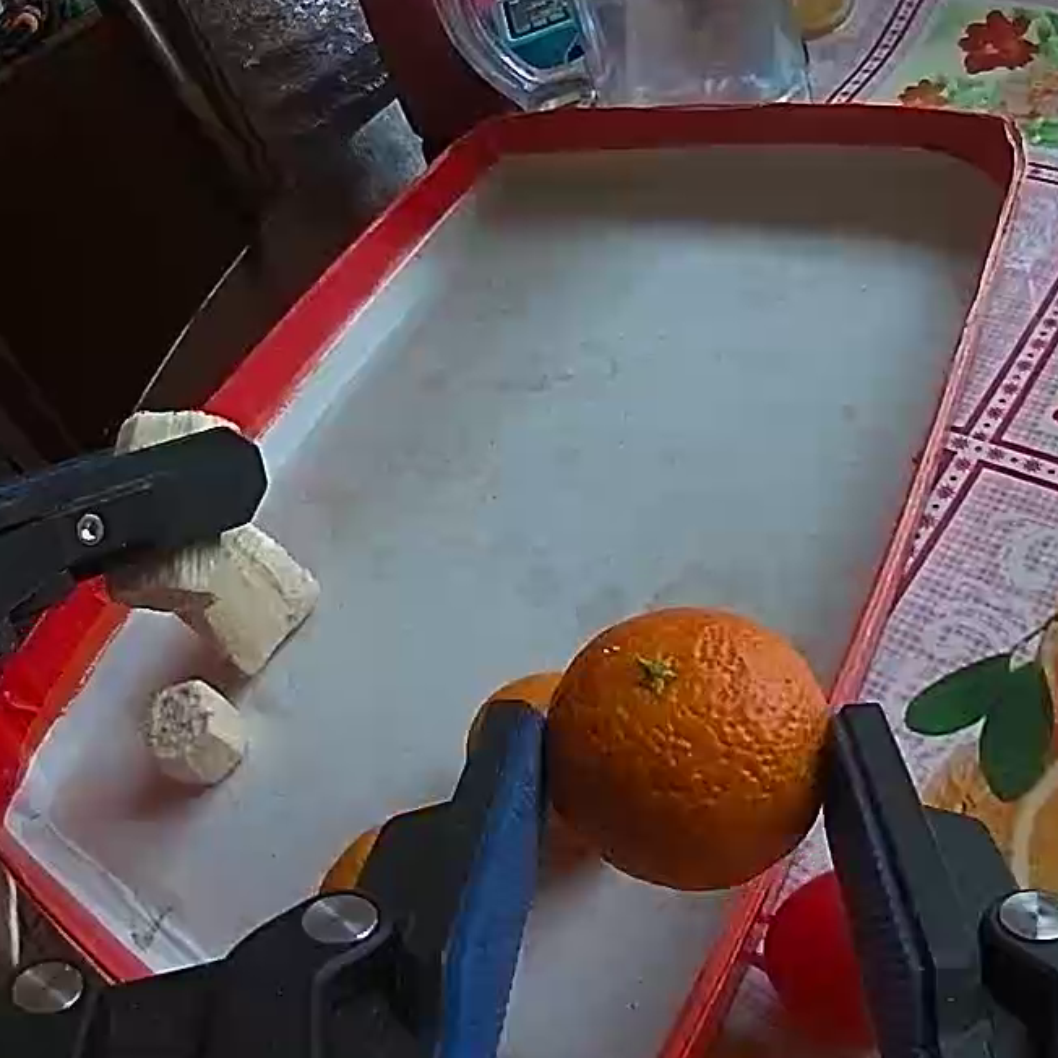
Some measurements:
Since the red tomato at (x=810, y=961) won't move, the tray at (x=638, y=361) must go to the right in the image to meet it.
The depth of the tray at (x=638, y=361) relative to the red tomato at (x=810, y=961), from the camera's perspective: farther.
toward the tray at (x=638, y=361), the camera-relative depth direction for the orange at (x=683, y=734): farther
Sliding the orange at (x=683, y=734) over to the red tomato at (x=810, y=961) would move it in the image in this vertical direction: down.
